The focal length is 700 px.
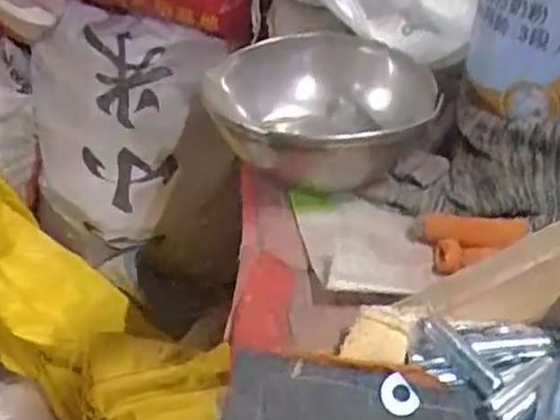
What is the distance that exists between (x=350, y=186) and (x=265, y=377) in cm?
17.7

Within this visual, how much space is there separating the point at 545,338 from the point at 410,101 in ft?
0.726

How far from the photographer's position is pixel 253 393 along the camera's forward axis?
0.312 metres

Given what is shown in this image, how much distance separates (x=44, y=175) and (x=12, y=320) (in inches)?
8.25

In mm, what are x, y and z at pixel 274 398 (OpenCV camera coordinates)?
(-2, 84, 313)

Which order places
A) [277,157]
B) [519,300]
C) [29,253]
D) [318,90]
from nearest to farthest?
[519,300] → [277,157] → [318,90] → [29,253]

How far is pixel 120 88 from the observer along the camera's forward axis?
2.843 ft

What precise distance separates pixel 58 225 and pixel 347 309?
0.658 meters

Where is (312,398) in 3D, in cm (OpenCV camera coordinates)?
(1.5, 8.5, 31.6)

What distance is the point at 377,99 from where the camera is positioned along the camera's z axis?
509 mm

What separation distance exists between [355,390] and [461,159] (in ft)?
0.722

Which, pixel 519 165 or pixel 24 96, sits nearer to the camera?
pixel 519 165

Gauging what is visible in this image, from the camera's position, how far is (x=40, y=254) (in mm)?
881

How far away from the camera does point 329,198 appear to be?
0.471 metres

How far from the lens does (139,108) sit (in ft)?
2.953

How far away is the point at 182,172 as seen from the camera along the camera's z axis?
924 mm

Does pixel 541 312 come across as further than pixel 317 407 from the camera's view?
Yes

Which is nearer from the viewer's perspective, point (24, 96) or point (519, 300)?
point (519, 300)

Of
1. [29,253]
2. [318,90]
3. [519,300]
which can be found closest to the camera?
[519,300]

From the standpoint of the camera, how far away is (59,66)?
2.778 feet

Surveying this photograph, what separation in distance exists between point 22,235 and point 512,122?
24.27 inches

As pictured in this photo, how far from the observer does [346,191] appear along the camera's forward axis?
1.530 feet

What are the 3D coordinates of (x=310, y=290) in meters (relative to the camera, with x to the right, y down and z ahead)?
(0.017, 0.045, 0.400)
